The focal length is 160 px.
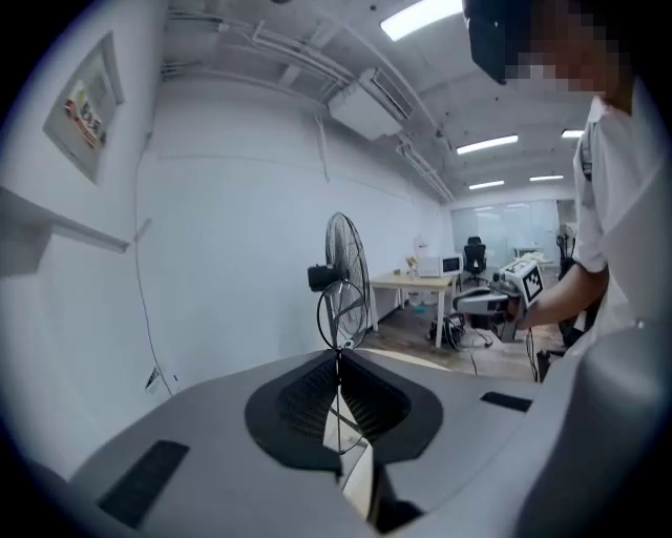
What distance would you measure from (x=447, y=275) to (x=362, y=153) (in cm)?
225.5

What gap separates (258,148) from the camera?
47.41 inches

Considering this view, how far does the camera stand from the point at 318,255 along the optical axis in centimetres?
169.9

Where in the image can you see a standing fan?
(342, 278)

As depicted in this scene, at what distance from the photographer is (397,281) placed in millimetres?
1979

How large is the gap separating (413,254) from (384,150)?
92.58 inches

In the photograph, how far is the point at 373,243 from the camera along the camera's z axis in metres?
2.376

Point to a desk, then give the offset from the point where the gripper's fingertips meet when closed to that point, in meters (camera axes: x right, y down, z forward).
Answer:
(420, 286), offset (0.900, 0.125, 1.527)

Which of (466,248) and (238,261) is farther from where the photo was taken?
(466,248)

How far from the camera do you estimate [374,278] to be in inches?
90.44

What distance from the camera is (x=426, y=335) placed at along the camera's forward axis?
191.5 centimetres

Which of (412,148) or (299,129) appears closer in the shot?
(299,129)

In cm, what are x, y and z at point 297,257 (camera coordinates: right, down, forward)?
(-40.3, -12.2, 153.1)

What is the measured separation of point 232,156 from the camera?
3.460 ft

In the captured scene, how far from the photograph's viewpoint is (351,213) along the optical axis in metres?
2.051

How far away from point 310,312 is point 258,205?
115.4 centimetres

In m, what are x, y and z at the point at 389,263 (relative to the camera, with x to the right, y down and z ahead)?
(0.885, -0.124, 2.699)

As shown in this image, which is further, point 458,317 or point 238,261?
point 458,317

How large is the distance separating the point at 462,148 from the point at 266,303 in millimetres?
4162
